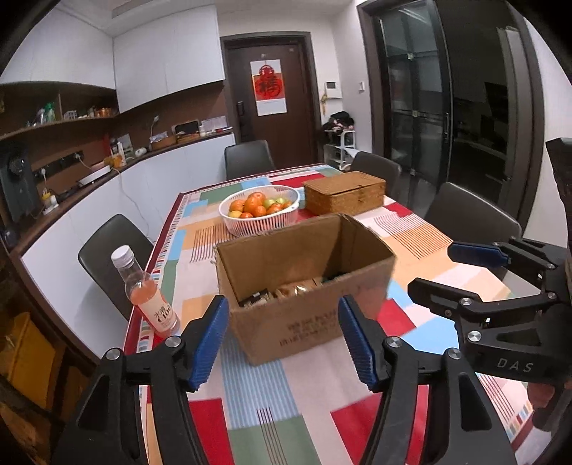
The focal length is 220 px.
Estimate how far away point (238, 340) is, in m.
0.256
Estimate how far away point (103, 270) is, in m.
0.598
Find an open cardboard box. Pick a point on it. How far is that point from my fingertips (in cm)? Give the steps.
Where the fingertips would meet: at (283, 300), depth ≈ 13.1 cm
Open cardboard box: at (304, 314), depth ≈ 26.2 cm
Forward = object depth - fingertip depth = 26.2 - 13.1 = 13.1 cm
Right of the fingertips ≈ 2.6 cm
Down from the fingertips ≈ 5.4 cm
Distance = √(forward² + right² + down²) = √(13.1² + 2.6² + 5.4²) = 14.4 cm
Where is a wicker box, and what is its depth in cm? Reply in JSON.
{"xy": [345, 195], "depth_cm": 61.9}
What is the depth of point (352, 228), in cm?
36.5
